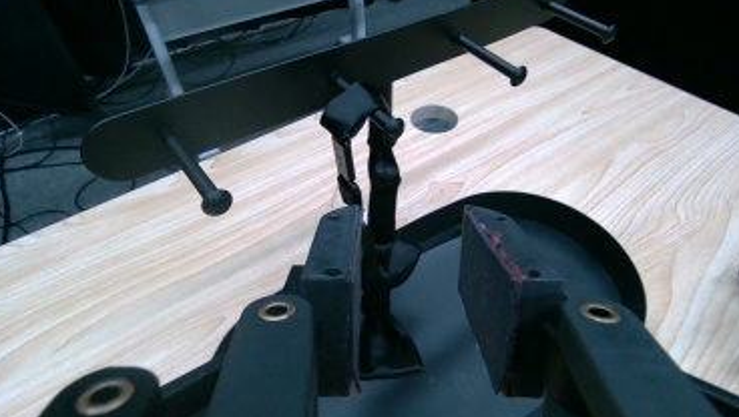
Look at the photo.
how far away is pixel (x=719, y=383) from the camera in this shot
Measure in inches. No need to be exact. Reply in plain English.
Roughly 10 inches.

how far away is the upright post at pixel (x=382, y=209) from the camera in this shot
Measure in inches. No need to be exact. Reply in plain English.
Roughly 8 inches.

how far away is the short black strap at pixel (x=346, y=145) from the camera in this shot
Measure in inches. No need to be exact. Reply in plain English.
Roughly 6 inches.

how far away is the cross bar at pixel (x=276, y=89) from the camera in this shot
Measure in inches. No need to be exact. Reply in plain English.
Roughly 6 inches.

